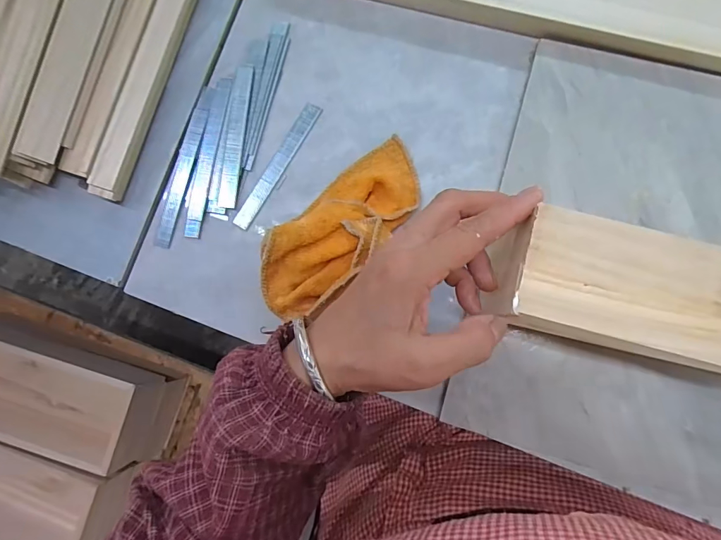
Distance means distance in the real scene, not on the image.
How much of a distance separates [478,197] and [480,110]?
13.3 centimetres

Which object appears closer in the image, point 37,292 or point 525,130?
point 525,130

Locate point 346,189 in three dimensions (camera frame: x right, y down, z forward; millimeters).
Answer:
(-11, -62, 323)

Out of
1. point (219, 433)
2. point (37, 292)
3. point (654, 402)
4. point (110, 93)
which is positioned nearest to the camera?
point (219, 433)

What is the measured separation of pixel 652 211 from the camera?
1.000 ft

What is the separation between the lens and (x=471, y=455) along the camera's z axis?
0.333 metres

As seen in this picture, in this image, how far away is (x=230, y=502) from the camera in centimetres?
19.7

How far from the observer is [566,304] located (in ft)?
0.679

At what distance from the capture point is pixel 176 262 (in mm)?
335

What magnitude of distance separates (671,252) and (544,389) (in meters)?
0.133

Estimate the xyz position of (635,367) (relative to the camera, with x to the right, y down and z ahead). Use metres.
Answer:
(0.194, 0.069, 0.296)

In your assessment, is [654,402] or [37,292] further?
[37,292]

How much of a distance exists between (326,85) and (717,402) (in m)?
0.370

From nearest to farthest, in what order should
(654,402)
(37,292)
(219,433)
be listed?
(219,433) → (654,402) → (37,292)

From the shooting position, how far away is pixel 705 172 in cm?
30.5

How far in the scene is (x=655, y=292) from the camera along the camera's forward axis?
205 mm

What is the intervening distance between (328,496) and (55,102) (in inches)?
15.75

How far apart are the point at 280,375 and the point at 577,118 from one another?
0.931ft

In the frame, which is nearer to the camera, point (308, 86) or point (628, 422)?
point (628, 422)

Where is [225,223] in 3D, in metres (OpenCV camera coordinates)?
(-0.108, -0.037, 0.333)

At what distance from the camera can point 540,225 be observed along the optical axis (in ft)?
0.694

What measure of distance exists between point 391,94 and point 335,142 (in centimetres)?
5.9

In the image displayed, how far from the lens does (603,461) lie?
29.2 cm
